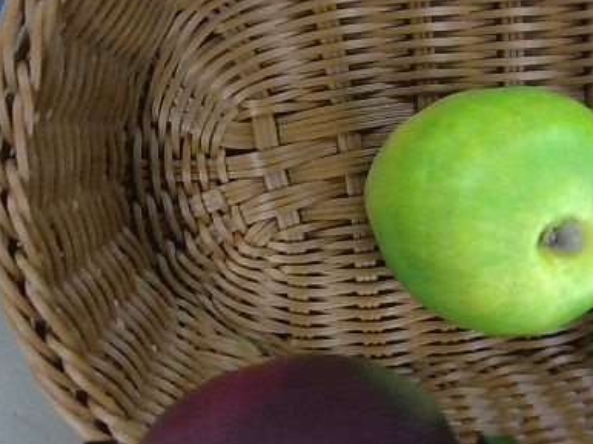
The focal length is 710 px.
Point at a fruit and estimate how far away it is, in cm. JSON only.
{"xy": [503, 192], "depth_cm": 20.5}
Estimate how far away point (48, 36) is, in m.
0.199
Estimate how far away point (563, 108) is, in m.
0.216
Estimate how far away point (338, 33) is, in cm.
26.0
